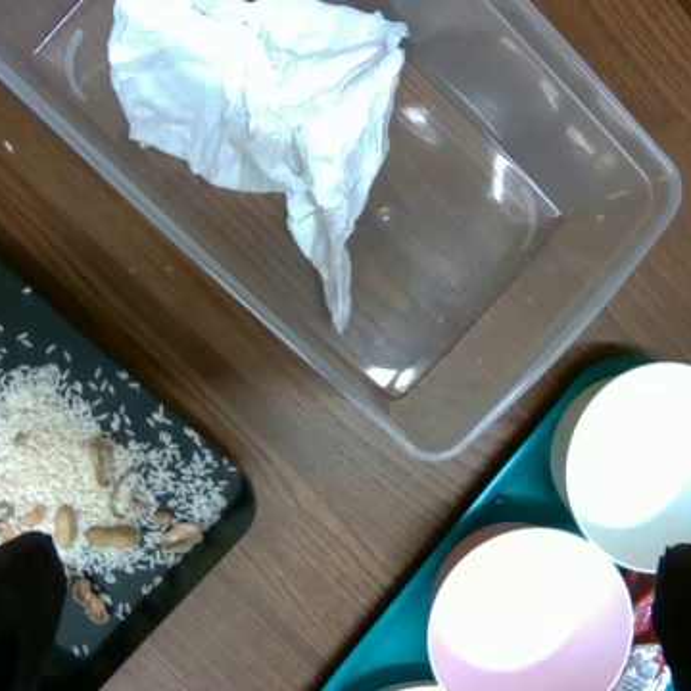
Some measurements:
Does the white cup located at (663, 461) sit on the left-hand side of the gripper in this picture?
no
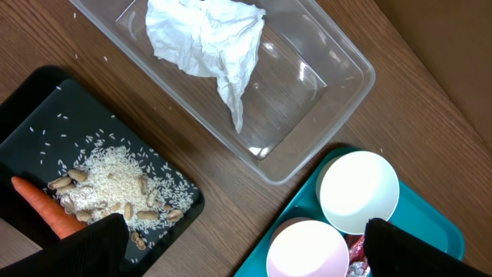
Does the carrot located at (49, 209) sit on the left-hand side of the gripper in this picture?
yes
